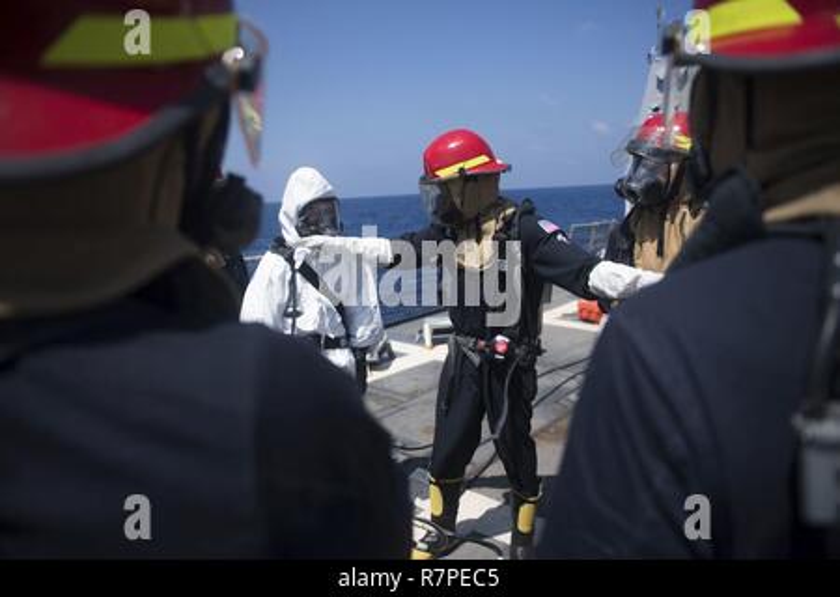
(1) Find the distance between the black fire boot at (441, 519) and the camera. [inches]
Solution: I'd say 111.8 in.
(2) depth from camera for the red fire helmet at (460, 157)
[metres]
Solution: The camera is 2.858 m from the red fire helmet at (460, 157).
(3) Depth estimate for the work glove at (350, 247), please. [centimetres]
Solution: Estimated at 291.6 cm.
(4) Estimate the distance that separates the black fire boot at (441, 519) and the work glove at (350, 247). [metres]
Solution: About 1.080 m apart.
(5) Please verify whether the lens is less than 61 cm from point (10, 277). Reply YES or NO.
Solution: NO
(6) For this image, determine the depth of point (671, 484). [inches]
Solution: I'd estimate 48.8 in.
